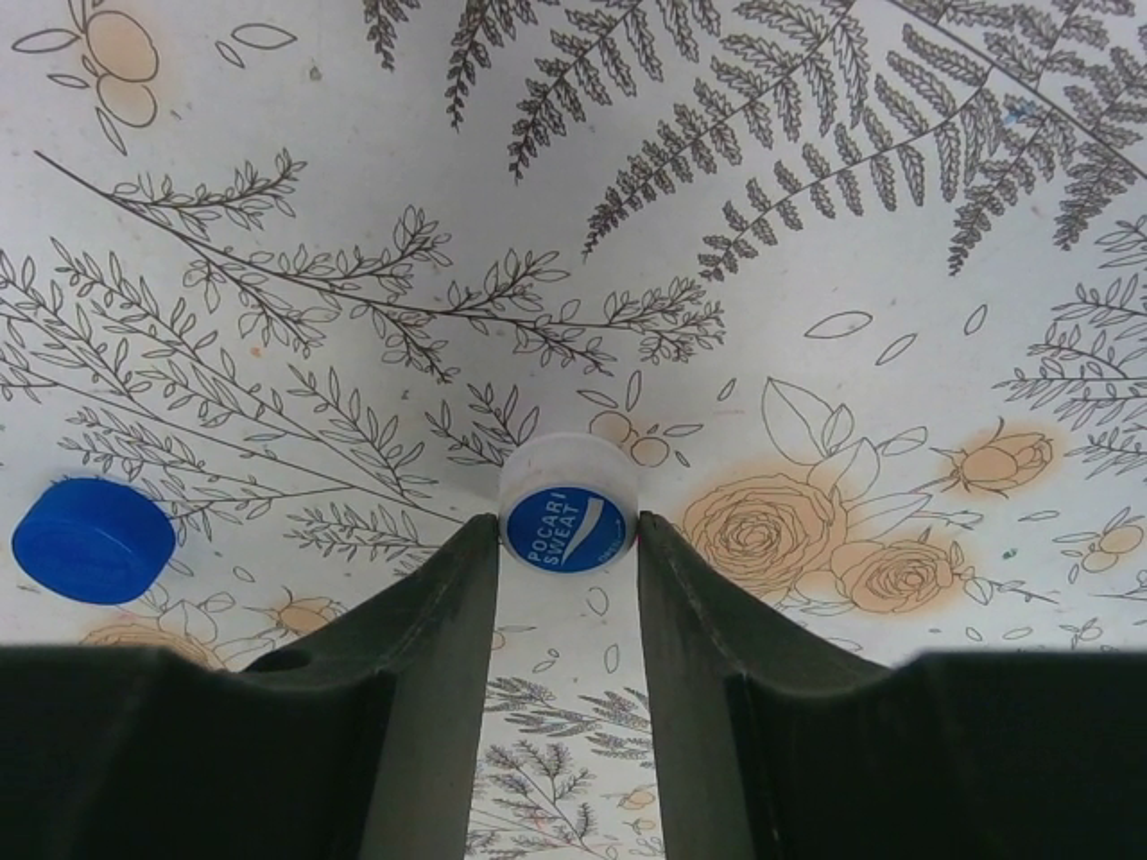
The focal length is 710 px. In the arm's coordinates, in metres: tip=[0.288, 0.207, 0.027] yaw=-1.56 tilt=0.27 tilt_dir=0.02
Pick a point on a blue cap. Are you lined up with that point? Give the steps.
Blue cap: at (94, 541)
Where the gripper would land: (567, 528)
Gap right in the image ≈ -0.104 m
Gap up in the image ≈ -0.005 m
Image right, in the arm's axes = (cos(yaw), sin(yaw)) = (cos(-1.56), sin(-1.56)) = (0.011, -1.000)
Image up, in the arm's axes = (-sin(yaw), cos(yaw)) = (1.000, 0.011)
Move = gap right · image right + gap up · image up = -0.104 · (0.011, -1.000) + (-0.005) · (1.000, 0.011) = (-0.006, 0.104) m
New position = tip + move = (0.288, 0.207) + (-0.006, 0.104) = (0.282, 0.311) m
Distance to move = √((-0.006)² + 0.104²) = 0.104 m
Lined up (within 0.02 m)? 0.104 ≥ 0.02, so no
